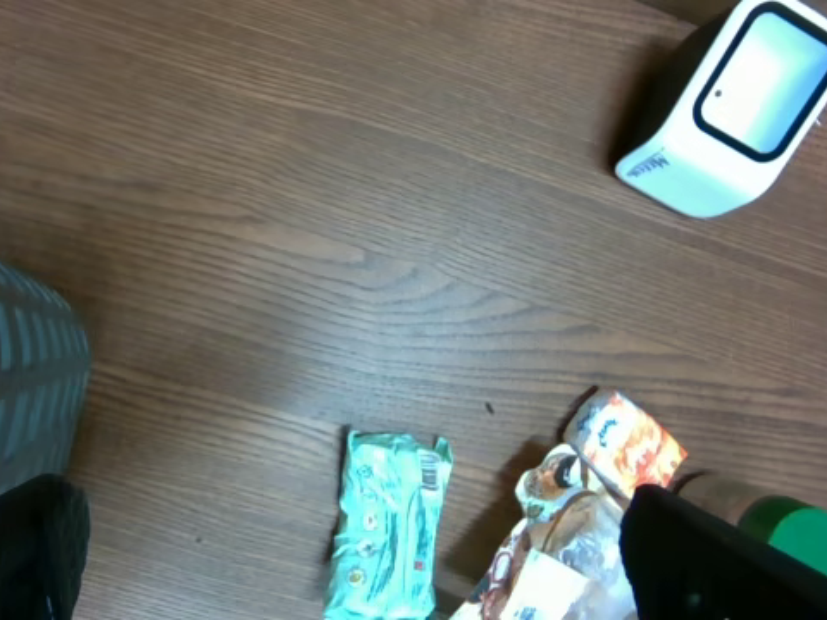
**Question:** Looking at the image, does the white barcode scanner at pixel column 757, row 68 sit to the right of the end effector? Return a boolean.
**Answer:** True

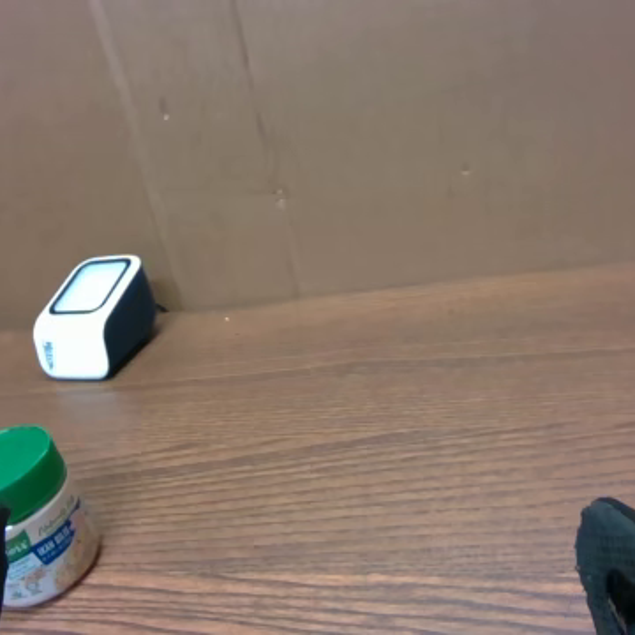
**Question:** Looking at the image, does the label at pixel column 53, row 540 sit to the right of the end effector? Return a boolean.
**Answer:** False

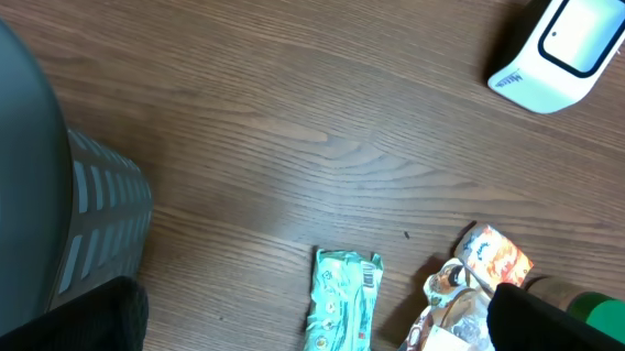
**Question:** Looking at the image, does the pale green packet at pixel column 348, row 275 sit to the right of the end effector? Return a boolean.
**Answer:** True

